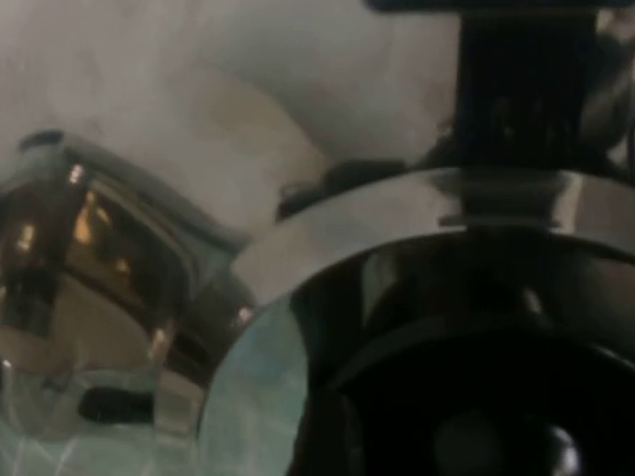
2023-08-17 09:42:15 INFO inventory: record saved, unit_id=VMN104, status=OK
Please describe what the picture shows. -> The picture is a dim, blurry close-up of a rounded glassy vessel with a silver band and black fittings on the right, beside a shiny reflective object on the left.
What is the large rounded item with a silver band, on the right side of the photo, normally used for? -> It appears to be a vessel, which is normally used for holding liquids.
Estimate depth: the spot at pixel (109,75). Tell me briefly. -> 128 millimeters, roughly.
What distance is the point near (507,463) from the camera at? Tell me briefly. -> Depth: 111 millimeters.
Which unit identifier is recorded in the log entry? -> VMN104
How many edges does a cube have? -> Twelve edges
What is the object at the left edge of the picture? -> A shiny, reflective metallic-looking object
